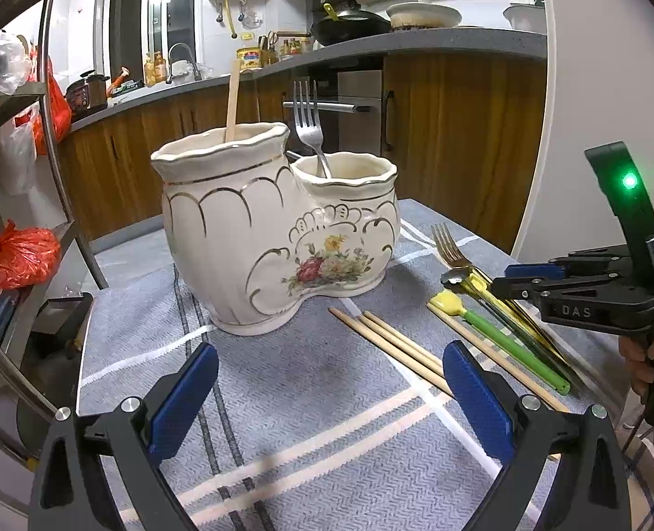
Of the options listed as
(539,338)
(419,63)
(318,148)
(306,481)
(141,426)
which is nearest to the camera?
(141,426)

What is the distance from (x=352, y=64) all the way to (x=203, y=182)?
0.718 meters

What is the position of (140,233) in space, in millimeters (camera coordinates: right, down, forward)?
(-1104, -191, 1379)

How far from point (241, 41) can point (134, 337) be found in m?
2.148

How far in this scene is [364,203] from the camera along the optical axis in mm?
177

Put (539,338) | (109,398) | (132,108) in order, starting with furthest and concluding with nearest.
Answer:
(132,108) → (539,338) → (109,398)

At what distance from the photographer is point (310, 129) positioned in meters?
0.224

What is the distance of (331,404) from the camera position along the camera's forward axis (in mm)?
150

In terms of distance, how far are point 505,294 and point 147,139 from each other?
1601 millimetres

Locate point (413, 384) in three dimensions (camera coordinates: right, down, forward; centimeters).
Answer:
(5.4, 7.5, 15.8)

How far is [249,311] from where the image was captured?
17.2 centimetres

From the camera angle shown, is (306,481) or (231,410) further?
(231,410)

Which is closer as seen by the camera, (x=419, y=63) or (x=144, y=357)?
(x=144, y=357)

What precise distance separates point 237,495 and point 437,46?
61.8 centimetres

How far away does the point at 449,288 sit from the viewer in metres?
0.227

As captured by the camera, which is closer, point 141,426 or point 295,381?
point 141,426

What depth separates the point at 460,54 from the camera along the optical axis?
345 mm

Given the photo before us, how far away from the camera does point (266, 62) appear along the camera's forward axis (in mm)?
1468

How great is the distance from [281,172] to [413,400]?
0.155 m

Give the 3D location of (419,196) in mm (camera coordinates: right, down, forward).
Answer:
(207, -156, 591)

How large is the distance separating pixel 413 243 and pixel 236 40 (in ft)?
6.903

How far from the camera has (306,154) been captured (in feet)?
3.367

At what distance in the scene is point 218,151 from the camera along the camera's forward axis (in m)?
0.116
